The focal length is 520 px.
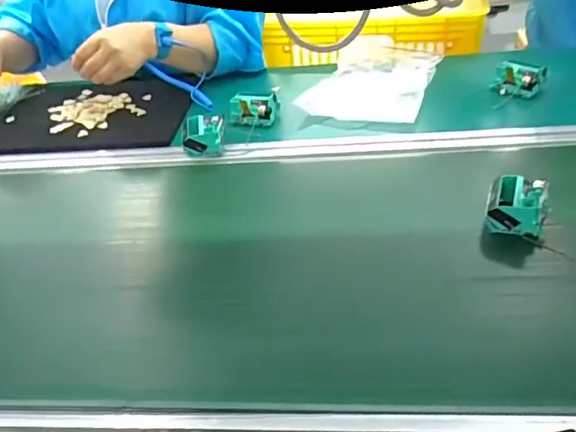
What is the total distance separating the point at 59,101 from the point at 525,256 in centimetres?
83.3

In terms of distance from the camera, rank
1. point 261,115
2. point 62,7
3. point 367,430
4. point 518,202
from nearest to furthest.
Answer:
point 367,430 < point 518,202 < point 261,115 < point 62,7

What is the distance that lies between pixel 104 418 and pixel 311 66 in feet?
2.816

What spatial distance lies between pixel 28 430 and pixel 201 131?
1.460 ft

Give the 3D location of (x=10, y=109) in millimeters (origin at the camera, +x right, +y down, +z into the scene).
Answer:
(-513, -197, 959)

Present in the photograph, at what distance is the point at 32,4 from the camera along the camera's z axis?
3.417 ft

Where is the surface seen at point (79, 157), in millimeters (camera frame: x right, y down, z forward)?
(-329, -93, 820)

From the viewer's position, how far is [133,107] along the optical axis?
0.914m

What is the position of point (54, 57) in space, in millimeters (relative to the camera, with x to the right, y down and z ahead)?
(-508, -345, 1132)

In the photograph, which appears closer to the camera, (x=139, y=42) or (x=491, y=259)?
(x=491, y=259)

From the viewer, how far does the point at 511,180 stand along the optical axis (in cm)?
60.6

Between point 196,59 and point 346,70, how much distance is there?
0.275m

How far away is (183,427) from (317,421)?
11.6 centimetres

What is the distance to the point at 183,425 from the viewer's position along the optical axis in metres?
0.448

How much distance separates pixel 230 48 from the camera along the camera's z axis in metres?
0.952

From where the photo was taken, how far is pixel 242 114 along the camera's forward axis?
83.6cm

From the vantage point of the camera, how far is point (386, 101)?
0.851 metres

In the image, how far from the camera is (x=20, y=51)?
1.007 m

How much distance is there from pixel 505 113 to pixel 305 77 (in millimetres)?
449

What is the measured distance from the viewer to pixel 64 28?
3.353 feet

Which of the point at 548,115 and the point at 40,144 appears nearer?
the point at 40,144

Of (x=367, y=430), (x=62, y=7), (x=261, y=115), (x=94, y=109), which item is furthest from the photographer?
(x=62, y=7)

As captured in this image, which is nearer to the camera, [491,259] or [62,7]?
[491,259]
